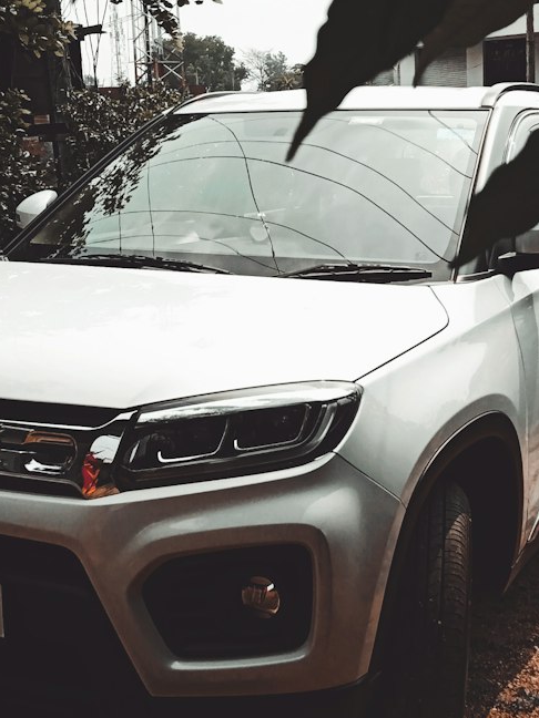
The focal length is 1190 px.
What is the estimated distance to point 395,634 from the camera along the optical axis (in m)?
2.45

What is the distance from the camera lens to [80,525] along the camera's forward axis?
2.24 metres

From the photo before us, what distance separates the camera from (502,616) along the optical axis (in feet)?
12.2

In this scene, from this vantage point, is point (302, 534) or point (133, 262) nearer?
point (302, 534)

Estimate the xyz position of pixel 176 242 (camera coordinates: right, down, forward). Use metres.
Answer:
(-0.26, -0.33, 3.32)

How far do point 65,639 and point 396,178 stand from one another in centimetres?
159

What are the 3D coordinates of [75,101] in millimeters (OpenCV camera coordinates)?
(-1696, -2261, 10364)

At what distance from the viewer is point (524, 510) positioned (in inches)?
119

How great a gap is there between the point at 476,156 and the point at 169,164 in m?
0.97

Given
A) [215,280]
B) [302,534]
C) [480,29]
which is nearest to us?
[480,29]

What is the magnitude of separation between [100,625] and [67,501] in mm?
242

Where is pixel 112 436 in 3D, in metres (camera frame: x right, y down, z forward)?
(-0.30, 0.15, 2.28)

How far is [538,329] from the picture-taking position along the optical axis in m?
3.14

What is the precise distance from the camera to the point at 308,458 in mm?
2278

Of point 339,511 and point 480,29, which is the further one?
point 339,511

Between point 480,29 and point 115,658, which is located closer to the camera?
point 480,29

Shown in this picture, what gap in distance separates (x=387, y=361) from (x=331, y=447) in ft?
0.88

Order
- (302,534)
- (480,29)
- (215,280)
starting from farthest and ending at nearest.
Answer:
1. (215,280)
2. (302,534)
3. (480,29)

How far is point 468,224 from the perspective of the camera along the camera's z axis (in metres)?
0.39

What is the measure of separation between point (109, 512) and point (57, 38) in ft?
19.8

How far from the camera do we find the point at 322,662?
2.27 m

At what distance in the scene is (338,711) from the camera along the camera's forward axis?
2.30 meters

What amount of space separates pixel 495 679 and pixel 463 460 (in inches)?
33.3
